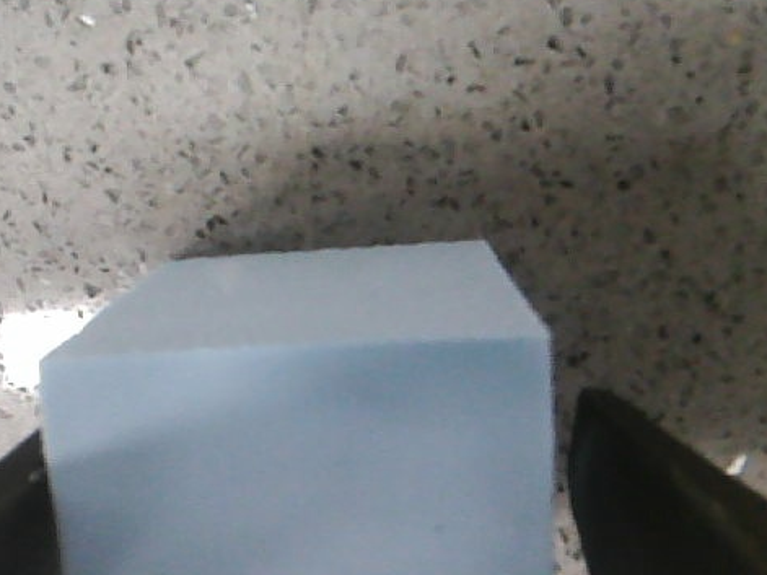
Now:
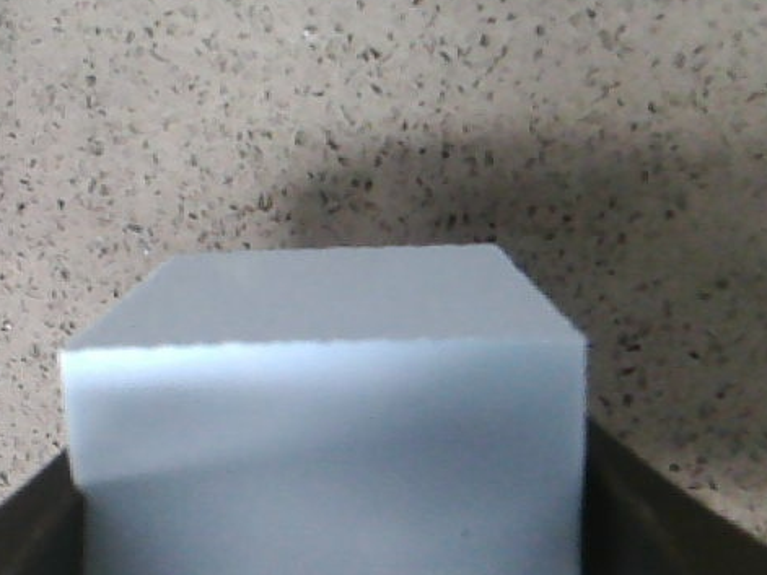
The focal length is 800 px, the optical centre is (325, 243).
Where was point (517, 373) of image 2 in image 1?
moved
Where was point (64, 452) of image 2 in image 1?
on the gripper
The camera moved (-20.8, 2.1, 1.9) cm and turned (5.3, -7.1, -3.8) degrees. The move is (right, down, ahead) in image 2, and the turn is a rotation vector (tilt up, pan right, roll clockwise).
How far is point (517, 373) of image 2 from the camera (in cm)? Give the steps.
Same point in image 1: it moved, so can't triangulate
Depth ≈ 8.8 cm
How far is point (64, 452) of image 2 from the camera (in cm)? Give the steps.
Same point in image 1: it moves with the camera, so can't triangulate
Depth ≈ 9.9 cm
